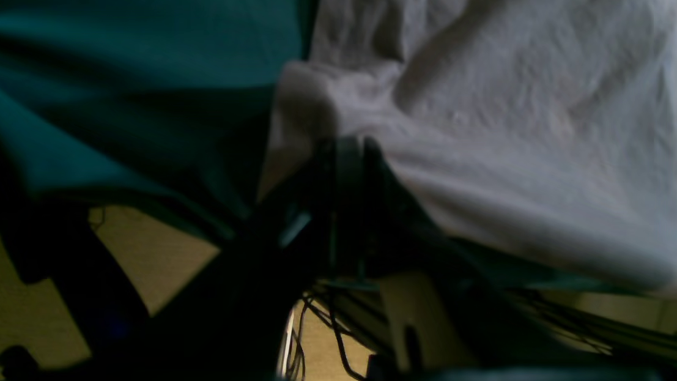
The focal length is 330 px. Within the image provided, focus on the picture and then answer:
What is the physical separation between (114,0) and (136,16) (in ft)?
0.033

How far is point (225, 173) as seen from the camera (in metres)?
0.162

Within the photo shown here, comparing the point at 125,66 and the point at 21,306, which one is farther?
the point at 21,306

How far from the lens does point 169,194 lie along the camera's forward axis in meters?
0.150

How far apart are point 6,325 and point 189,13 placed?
95.2 centimetres

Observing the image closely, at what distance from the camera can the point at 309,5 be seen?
178 mm

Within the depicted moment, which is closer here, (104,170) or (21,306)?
(104,170)

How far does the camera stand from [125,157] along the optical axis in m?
0.148

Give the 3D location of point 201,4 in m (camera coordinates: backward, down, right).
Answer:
(-0.160, -0.089, -0.065)

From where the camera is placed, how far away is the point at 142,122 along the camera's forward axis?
0.493 ft

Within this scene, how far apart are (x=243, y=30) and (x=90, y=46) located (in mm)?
66

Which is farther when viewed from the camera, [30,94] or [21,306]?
[21,306]

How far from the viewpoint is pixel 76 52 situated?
0.464ft

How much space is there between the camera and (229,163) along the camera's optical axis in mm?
163

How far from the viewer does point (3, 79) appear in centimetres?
13.3

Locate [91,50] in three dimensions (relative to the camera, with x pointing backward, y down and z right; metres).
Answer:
(-0.144, -0.060, -0.106)

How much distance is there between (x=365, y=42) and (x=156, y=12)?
0.331ft

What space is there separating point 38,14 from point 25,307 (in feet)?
2.954

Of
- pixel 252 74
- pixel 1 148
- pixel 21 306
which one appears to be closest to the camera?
pixel 1 148

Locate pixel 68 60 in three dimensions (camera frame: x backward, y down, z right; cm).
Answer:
(-14.1, -5.5, -11.3)

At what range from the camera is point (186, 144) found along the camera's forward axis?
15.6cm

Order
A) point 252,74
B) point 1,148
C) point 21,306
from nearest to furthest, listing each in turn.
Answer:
point 1,148
point 252,74
point 21,306

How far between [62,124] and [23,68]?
25 mm
